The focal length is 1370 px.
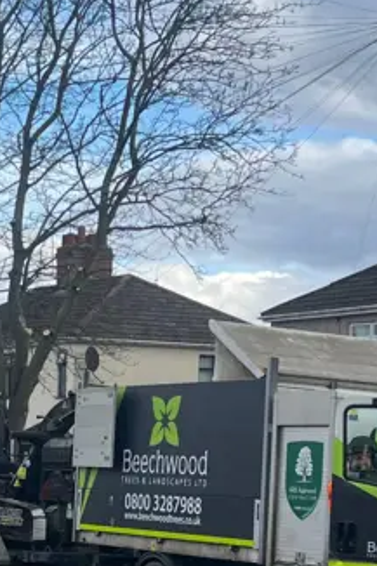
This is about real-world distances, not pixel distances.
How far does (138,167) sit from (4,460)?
8.05 m

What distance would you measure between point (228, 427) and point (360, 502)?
1888 millimetres

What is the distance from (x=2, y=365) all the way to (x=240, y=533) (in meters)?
12.2

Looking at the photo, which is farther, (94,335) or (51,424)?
(94,335)

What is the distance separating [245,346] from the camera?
13698 millimetres

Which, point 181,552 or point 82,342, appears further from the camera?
point 82,342

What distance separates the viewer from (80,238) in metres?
26.0

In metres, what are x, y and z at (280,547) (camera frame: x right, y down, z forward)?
(0.84, 2.40, 12.33)

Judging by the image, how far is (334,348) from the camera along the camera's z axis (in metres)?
14.0

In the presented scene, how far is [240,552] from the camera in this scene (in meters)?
12.6

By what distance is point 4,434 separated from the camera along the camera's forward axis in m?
17.7

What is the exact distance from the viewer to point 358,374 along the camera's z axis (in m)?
13.7

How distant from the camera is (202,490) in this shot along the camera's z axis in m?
13.3

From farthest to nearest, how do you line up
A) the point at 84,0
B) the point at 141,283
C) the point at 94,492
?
the point at 141,283
the point at 84,0
the point at 94,492

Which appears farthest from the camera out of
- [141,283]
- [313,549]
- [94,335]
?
[141,283]

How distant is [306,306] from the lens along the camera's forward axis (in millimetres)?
35019

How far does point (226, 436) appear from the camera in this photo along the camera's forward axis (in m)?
13.1

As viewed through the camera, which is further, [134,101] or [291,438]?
[134,101]

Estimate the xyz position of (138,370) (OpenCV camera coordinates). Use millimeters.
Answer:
(-1727, 3008, 46997)

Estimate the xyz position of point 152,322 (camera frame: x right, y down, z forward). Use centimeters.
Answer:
(-128, 137, 4819)

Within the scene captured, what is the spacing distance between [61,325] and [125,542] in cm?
1064

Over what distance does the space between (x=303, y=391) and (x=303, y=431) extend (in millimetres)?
358

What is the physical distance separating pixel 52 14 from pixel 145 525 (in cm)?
1195
